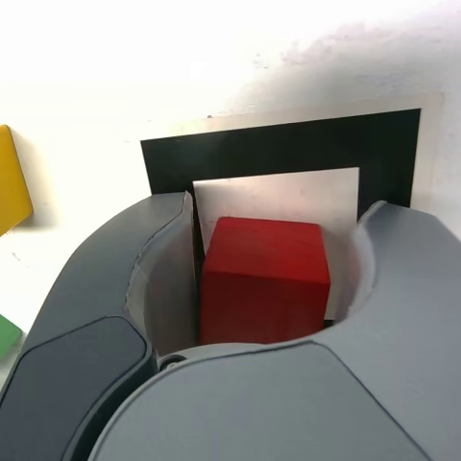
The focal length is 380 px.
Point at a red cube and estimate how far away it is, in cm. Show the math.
Position in the image: (265, 282)
Endpoints: (201, 280), (329, 280)
Size in pixels = 329 - 201 = 128 px
Actual size ≈ 3.9 cm
Distance = focal length * actual size / size in pixels = 380 * 3.9 / 128 = 11.6 cm
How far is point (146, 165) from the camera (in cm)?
14.9
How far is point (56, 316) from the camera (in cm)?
7.7
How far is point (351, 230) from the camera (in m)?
0.14
